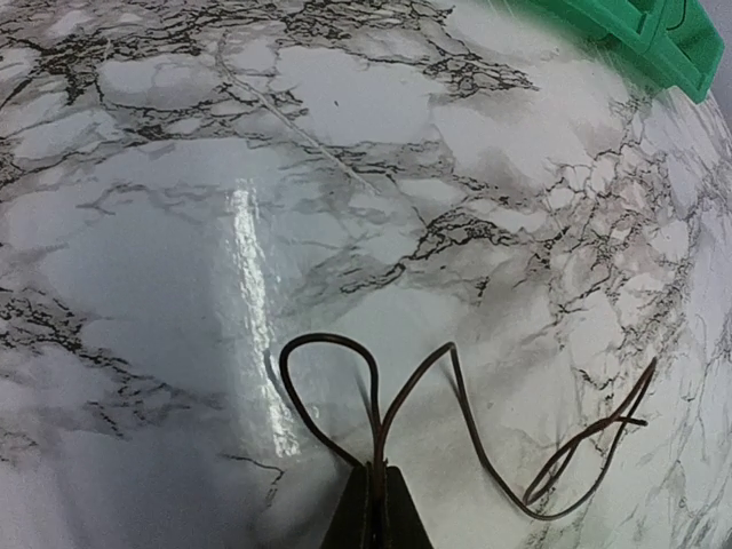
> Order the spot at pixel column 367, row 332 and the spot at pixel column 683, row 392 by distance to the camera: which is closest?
The spot at pixel column 367, row 332
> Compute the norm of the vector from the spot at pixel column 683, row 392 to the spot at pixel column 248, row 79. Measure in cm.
About 26.9 centimetres
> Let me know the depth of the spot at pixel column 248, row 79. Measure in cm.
About 10.6 centimetres
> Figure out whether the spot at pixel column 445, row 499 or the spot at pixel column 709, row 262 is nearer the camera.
The spot at pixel column 445, row 499
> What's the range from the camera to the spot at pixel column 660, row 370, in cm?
About 16.4 centimetres
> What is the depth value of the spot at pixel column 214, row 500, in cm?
About 8.1 centimetres
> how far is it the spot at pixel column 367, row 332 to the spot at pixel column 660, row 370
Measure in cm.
About 17.0 centimetres
